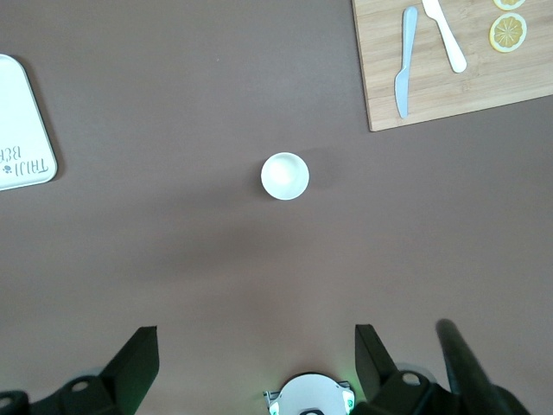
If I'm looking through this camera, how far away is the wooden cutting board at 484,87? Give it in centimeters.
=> I'd say 57.9 cm.
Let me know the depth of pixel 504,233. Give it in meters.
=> Pixel 504,233 sits about 0.648 m away.
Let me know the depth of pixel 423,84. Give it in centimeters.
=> I'd say 57.5 cm.
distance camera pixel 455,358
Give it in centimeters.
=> That's 11.6 cm.
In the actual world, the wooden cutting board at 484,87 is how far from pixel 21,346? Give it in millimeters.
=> Somewhere around 1044 mm.
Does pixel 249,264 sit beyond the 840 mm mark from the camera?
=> No
